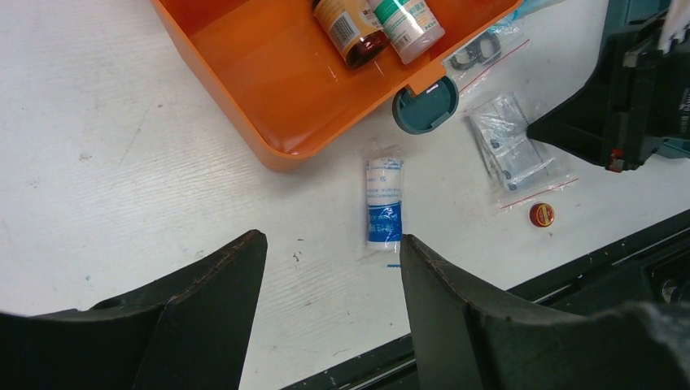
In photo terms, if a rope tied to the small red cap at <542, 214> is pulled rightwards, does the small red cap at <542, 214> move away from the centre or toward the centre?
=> away from the centre
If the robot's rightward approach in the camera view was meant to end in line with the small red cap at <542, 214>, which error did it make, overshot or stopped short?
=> stopped short
